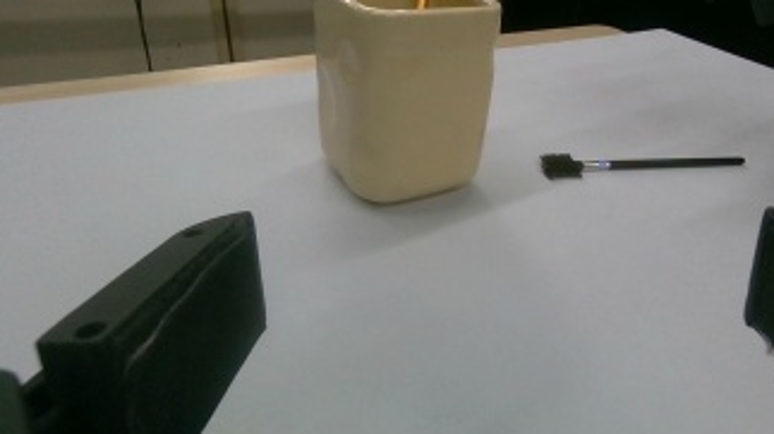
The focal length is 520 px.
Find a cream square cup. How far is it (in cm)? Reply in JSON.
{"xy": [406, 58], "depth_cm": 24.7}
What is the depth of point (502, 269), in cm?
26.3
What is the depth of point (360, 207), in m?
0.296
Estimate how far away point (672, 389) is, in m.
0.210
